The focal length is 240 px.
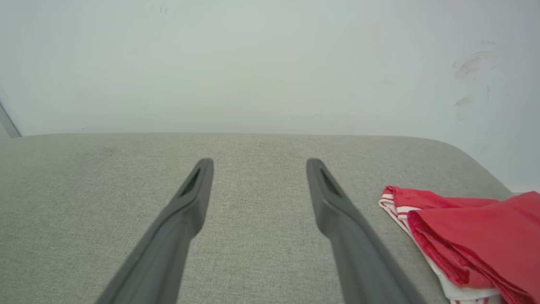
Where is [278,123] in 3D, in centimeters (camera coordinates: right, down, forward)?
(2.5, -8.2, 68.0)

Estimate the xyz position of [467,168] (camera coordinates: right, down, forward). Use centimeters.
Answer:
(34.3, 2.8, 41.5)

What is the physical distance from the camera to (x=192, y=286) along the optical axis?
229 mm

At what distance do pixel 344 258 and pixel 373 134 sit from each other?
0.673 metres

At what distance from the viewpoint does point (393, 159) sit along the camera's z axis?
16.58 inches

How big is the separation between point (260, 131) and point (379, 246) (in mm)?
637

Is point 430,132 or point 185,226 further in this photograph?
point 430,132

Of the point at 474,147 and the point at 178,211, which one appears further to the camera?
the point at 474,147

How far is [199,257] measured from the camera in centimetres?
25.3

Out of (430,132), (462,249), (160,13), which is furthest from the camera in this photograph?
(430,132)

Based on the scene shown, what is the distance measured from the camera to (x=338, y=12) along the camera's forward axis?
0.526 m

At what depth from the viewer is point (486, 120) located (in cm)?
64.0

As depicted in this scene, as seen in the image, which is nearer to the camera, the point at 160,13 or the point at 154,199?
the point at 154,199

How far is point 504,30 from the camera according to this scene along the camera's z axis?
0.526 meters

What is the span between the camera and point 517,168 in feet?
2.346

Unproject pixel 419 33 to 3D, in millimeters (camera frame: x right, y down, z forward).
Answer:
(339, -269, 541)

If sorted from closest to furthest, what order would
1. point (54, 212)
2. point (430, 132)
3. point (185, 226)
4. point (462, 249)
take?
point (185, 226) → point (462, 249) → point (54, 212) → point (430, 132)

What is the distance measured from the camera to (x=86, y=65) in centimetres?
62.5

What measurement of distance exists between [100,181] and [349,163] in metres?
0.412

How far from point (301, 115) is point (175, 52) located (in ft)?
1.227

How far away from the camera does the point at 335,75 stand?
1.966 ft

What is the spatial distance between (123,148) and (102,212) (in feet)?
0.638

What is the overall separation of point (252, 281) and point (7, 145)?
687 millimetres
